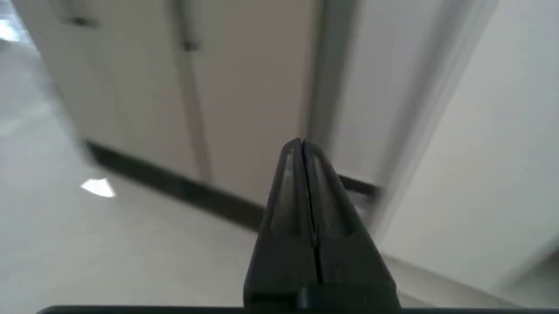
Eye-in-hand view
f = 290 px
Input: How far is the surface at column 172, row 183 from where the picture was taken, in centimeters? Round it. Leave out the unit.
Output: 74
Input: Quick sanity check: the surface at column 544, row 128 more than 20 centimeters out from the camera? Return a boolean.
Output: True
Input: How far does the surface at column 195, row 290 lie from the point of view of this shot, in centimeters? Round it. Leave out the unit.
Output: 64
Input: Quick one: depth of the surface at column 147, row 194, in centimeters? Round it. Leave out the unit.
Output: 80
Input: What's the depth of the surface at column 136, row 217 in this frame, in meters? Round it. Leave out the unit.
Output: 0.76
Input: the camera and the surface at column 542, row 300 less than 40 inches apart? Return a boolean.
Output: True
